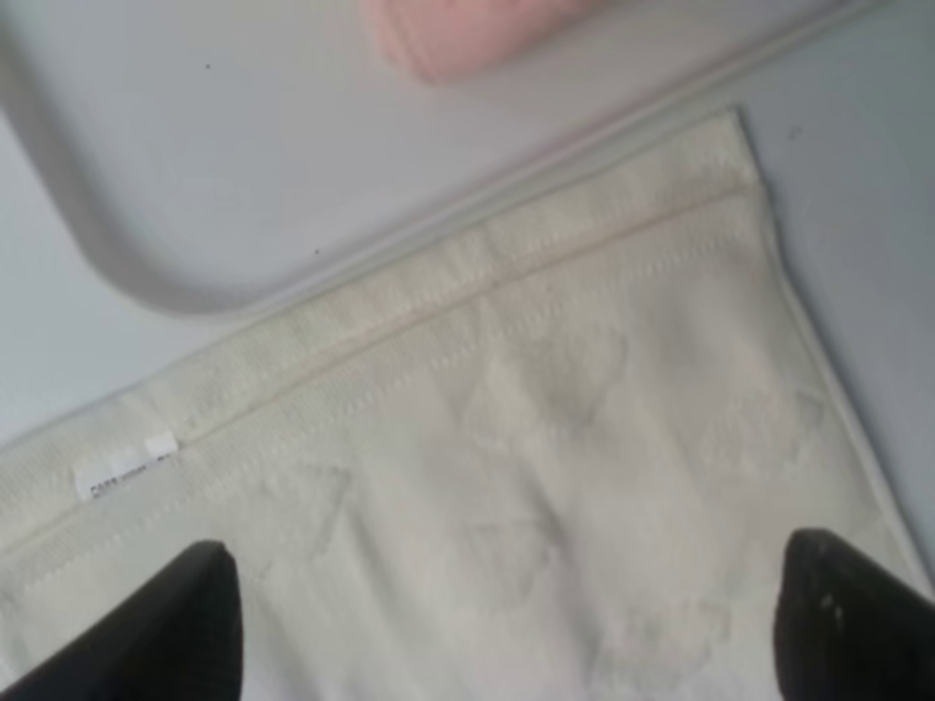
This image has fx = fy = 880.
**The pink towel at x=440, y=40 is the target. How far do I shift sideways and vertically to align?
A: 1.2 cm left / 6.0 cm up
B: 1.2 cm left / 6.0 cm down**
A

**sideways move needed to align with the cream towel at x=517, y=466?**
0.9 cm right.

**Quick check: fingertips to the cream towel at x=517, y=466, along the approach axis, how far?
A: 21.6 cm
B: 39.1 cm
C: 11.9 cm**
C

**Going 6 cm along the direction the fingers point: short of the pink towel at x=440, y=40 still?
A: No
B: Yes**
B

